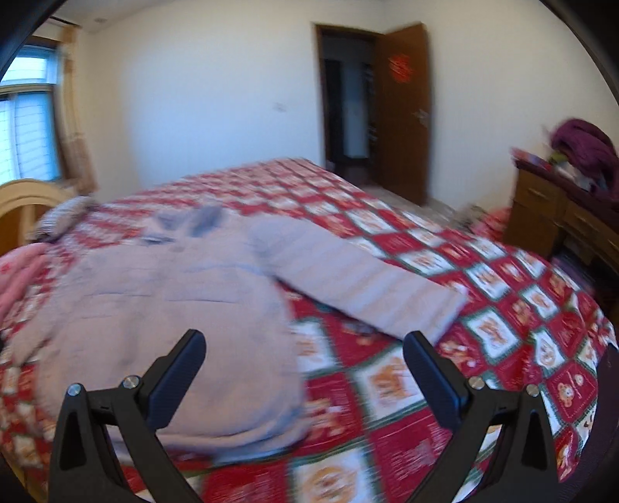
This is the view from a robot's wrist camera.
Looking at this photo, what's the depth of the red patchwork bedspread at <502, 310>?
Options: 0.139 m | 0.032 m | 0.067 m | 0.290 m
0.290 m
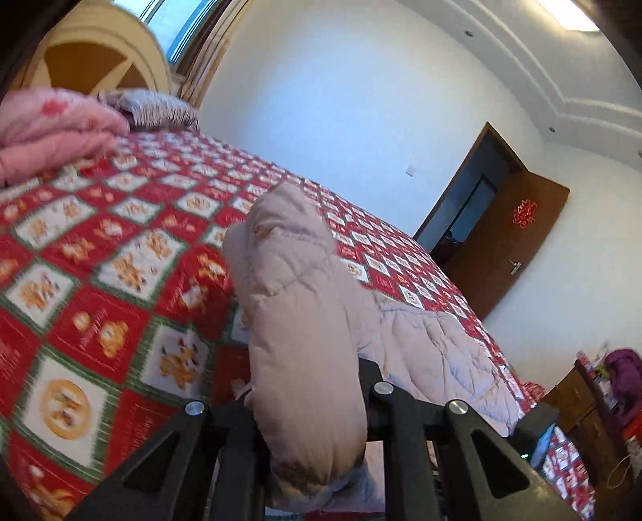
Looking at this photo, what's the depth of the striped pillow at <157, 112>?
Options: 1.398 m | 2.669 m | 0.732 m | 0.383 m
0.732 m
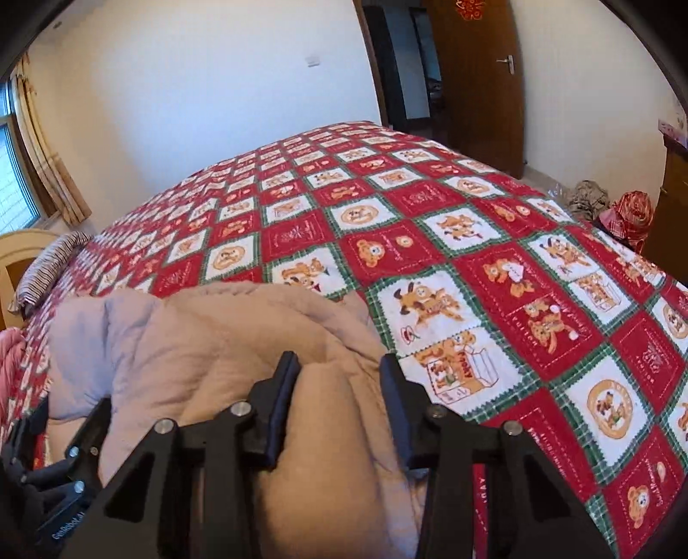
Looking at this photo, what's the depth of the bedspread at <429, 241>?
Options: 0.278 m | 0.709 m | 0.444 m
0.278 m
